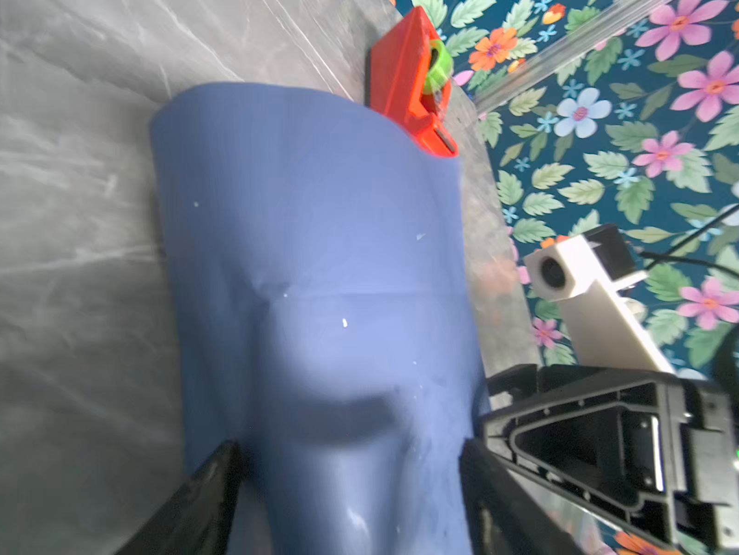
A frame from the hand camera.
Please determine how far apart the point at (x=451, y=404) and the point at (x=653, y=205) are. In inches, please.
26.1 inches.

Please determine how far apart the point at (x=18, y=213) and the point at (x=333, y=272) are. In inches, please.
4.4 inches.

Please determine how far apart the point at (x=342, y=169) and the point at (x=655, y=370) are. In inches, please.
7.4 inches.

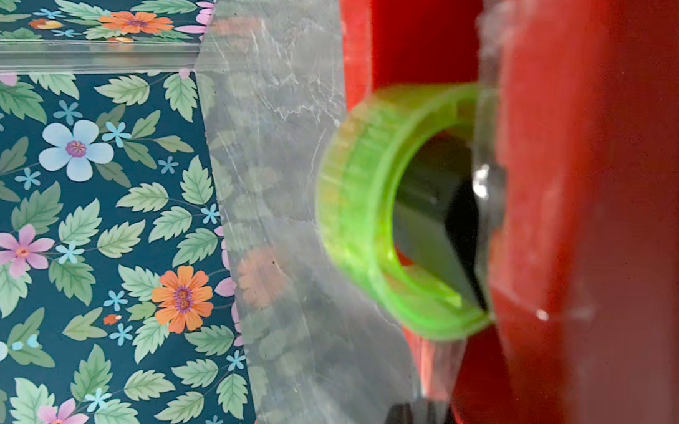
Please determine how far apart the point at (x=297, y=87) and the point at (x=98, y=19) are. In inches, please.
17.7 inches.

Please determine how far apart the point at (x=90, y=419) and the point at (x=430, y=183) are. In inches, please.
33.6 inches.

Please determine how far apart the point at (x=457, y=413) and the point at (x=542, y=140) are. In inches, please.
2.9 inches.

